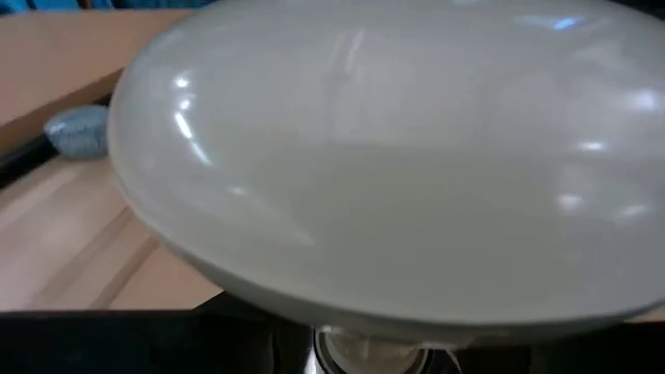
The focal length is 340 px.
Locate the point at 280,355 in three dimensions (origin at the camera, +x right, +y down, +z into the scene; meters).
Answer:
(-0.010, 0.031, 0.063)

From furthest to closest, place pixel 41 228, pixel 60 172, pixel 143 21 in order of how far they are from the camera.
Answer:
1. pixel 143 21
2. pixel 60 172
3. pixel 41 228

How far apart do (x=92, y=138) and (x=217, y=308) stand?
35.6 cm

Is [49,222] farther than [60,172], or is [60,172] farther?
[60,172]

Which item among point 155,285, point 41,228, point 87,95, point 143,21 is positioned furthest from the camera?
point 143,21

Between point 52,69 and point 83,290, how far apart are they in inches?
19.49

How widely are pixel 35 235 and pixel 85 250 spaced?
53 mm

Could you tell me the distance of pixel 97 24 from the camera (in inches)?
30.06

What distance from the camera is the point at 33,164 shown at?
13.22 inches

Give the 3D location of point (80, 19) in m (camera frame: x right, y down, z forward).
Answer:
(-0.631, -0.427, 0.824)

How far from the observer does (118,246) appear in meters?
0.24

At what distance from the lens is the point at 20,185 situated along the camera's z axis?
312 millimetres

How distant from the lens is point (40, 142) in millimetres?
345

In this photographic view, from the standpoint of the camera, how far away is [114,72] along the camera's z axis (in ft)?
1.66

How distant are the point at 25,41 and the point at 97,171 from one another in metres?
0.59

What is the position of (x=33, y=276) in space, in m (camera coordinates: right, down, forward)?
(-0.204, 0.058, 0.225)

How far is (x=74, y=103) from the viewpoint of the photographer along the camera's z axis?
1.456ft

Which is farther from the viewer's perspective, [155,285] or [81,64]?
[81,64]

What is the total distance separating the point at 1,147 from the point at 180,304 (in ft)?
1.11

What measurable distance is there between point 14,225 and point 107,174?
0.264 feet

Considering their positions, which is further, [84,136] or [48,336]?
[84,136]

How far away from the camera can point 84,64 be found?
53.5 cm

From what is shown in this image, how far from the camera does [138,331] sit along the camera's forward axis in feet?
0.12
